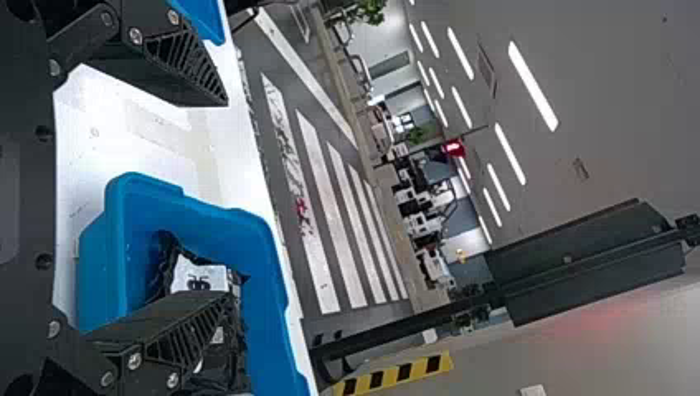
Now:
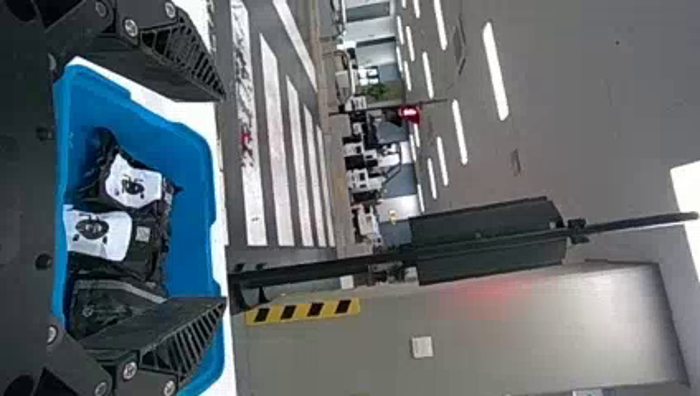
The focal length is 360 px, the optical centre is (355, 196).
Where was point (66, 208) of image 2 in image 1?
hidden
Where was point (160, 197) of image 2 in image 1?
[228, 290]
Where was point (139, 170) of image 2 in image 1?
[203, 267]
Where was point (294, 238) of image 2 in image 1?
[366, 297]
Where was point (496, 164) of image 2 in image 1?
[559, 177]
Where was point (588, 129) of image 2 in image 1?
[658, 116]
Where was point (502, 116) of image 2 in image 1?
[552, 126]
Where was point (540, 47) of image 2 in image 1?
[574, 48]
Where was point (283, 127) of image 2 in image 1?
[333, 190]
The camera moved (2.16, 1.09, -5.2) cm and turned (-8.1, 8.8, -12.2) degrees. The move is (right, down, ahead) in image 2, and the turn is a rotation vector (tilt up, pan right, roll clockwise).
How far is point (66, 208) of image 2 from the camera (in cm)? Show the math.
In image 1: hidden, so can't triangulate
Estimated depth ≈ 35.7 cm
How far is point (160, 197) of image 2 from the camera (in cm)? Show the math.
In image 1: (228, 290)
Lens distortion: small
With the camera's turn undone = (228, 290) rotated by (8.1, -8.8, 12.2) degrees = (153, 206)
Shift in y = 206 - 197 = 9 px, too small to triangulate
Estimated depth ≈ 42.3 cm
